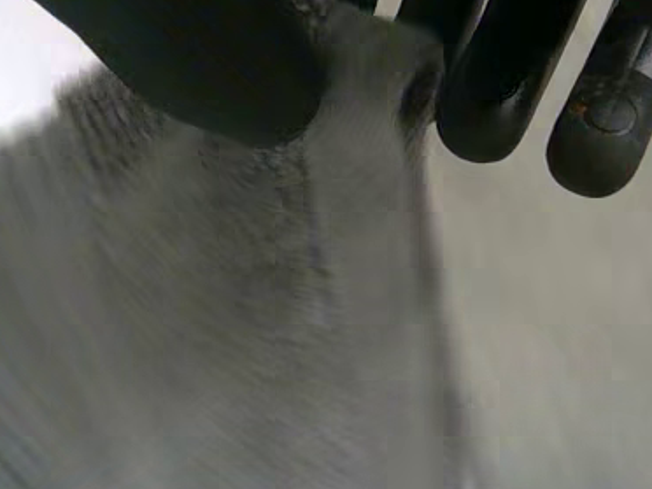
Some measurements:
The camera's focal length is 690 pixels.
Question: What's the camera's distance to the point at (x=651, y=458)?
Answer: 59.4 centimeters

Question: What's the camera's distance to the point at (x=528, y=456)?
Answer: 62.3 centimeters

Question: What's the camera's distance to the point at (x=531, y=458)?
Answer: 62.3 centimeters

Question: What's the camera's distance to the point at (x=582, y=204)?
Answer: 55.5 centimeters

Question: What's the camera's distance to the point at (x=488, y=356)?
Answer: 60.9 centimeters

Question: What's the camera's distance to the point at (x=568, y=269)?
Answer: 57.2 centimeters

